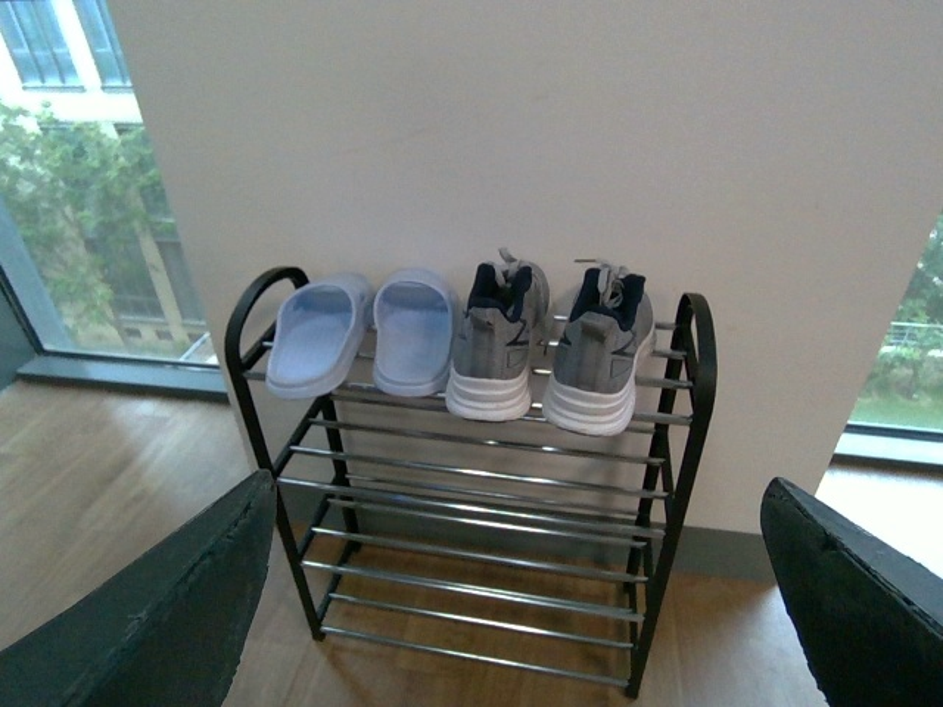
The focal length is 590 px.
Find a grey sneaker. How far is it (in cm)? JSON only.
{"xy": [509, 301], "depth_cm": 53.5}
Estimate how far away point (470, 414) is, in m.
0.53
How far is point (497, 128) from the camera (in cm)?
55.9
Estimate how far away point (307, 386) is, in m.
0.53
